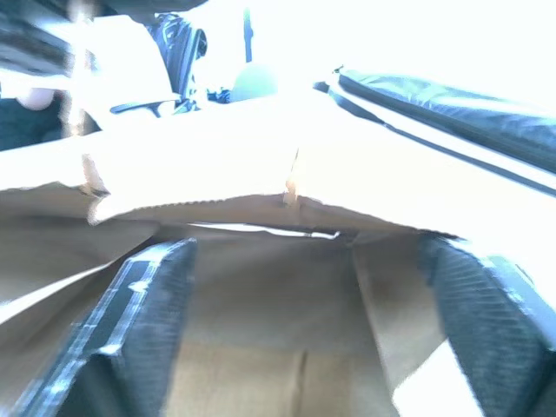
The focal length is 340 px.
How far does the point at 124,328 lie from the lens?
64 mm

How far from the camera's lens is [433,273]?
0.313 feet

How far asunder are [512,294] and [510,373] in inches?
0.58

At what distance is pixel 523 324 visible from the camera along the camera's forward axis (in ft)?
0.208

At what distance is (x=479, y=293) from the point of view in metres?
0.078

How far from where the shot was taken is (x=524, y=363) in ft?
0.205

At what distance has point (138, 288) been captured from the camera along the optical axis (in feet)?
0.235

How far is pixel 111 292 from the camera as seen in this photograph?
7.0 cm

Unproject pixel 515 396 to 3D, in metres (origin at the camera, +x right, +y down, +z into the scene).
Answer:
(0.045, 0.035, 0.064)

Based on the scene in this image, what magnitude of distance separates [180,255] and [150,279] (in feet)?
0.033

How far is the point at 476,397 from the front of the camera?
0.251 feet

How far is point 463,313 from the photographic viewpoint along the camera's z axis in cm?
7.8

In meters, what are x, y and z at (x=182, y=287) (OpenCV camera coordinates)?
(-0.024, 0.021, 0.090)

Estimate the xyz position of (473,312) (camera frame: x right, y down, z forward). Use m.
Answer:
(0.045, 0.023, 0.076)
